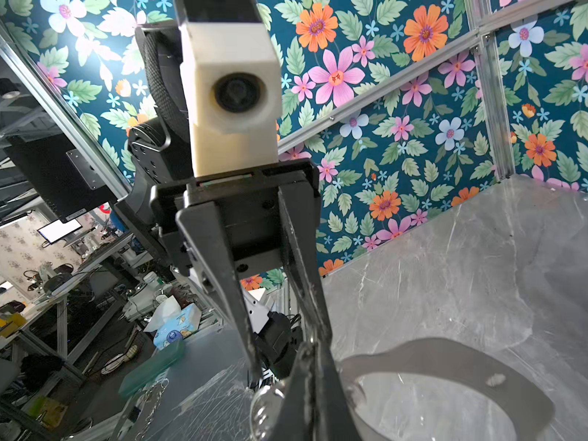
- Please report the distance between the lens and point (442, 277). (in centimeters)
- 54.3 centimeters
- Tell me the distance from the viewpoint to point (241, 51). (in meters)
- 0.093 meters
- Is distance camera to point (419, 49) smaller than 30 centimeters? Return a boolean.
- false
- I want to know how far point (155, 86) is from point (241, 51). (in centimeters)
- 13.5 centimeters
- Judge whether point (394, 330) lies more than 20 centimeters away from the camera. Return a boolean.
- true
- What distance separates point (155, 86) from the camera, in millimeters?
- 192 millimeters
